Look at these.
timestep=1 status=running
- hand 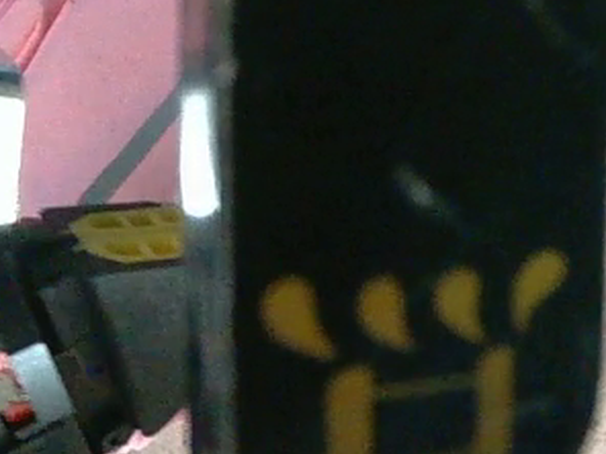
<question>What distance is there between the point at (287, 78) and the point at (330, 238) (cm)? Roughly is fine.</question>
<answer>1</answer>
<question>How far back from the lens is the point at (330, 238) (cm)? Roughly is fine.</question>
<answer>5</answer>
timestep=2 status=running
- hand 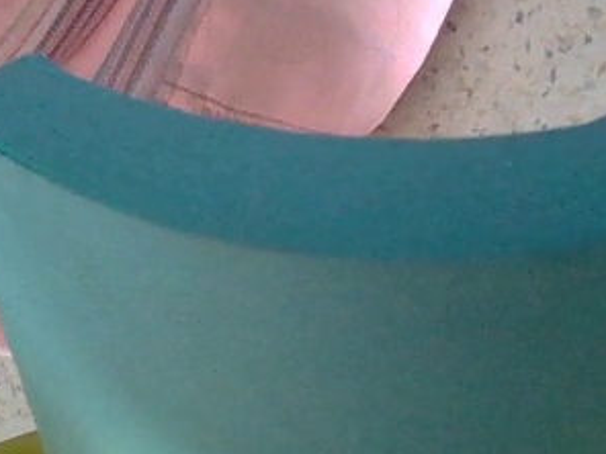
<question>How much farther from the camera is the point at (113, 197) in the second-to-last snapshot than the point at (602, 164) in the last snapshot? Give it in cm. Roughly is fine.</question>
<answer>30</answer>
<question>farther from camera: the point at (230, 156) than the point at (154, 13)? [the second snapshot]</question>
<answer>no</answer>
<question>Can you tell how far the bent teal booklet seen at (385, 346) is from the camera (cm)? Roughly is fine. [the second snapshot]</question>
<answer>6</answer>
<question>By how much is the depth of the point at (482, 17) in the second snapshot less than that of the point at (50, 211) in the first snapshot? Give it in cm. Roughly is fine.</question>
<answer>5</answer>
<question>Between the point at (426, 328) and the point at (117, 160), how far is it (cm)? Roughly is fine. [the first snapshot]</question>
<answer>32</answer>
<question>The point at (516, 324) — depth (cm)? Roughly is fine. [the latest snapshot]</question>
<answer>5</answer>
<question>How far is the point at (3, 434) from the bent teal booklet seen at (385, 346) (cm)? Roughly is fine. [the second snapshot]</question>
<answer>32</answer>
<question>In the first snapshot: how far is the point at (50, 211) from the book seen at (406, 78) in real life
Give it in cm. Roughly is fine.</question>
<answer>22</answer>
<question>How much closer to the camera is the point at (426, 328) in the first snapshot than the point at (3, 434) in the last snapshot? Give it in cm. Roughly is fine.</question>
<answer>29</answer>
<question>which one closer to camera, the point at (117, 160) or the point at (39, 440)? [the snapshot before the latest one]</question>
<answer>point at (39, 440)</answer>
